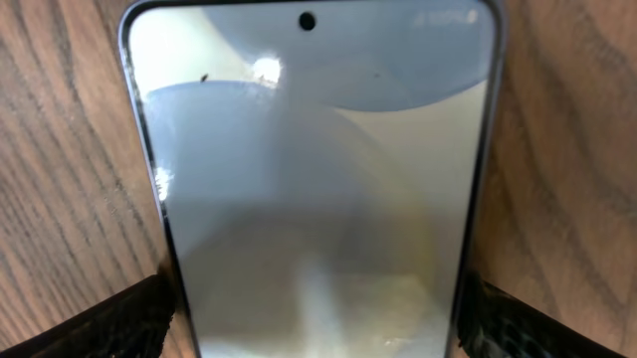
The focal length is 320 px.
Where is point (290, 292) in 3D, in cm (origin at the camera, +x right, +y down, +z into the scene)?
(-0.8, 3.1, 8.8)

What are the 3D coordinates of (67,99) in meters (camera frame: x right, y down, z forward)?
(-0.060, -0.019, 0.076)

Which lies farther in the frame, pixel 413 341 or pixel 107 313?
pixel 413 341

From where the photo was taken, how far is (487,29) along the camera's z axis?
6.6 cm

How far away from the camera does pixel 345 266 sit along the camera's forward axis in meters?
0.085

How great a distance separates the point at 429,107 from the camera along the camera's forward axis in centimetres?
7.2

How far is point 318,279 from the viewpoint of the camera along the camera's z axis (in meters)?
0.086

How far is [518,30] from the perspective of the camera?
0.071 m

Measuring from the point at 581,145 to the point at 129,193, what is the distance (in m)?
0.117

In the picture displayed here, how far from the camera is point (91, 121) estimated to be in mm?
78

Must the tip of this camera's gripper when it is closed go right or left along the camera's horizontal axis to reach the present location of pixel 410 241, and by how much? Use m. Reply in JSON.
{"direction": "right", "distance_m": 0.025}

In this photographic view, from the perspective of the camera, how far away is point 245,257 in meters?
0.085

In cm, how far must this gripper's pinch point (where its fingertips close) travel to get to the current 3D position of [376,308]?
1.8

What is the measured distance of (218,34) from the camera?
67mm

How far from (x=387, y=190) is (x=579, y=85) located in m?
0.051

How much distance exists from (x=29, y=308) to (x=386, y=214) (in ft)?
0.372

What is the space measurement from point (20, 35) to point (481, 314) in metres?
0.131

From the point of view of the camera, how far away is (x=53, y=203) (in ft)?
0.284

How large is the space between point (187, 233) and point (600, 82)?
0.351 feet

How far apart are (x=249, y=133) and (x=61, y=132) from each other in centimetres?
4.9

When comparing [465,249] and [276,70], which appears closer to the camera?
[276,70]

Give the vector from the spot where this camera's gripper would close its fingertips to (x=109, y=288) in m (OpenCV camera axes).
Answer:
(-0.063, -0.001, 0.002)

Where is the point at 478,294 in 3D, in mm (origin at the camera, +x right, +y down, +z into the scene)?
(44, 32, 88)

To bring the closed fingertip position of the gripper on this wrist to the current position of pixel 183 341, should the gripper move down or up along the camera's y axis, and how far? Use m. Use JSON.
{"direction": "down", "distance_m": 0.019}
